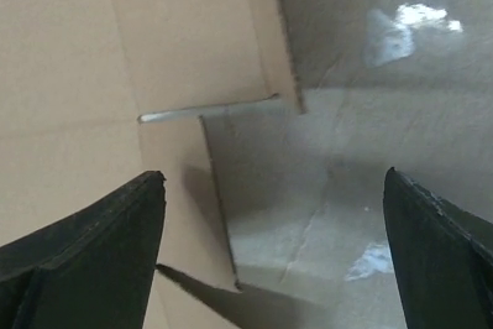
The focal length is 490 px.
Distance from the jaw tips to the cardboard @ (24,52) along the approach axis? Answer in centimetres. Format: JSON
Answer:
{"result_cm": 6.9}
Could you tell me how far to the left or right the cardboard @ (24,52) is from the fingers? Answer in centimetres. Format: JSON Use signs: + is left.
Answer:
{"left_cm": 10.5}
